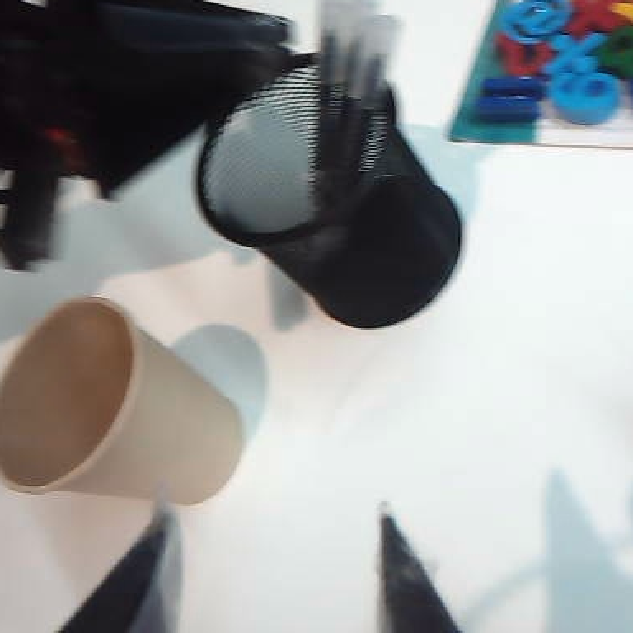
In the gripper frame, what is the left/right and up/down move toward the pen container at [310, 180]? Go 0.5 inches left and 3.3 inches down.
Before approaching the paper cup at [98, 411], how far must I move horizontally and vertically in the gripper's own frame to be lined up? You'd move 4.2 inches left and 6.5 inches down.
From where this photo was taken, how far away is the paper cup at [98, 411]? Approximately 13.4 inches.
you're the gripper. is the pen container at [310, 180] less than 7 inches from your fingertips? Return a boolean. False
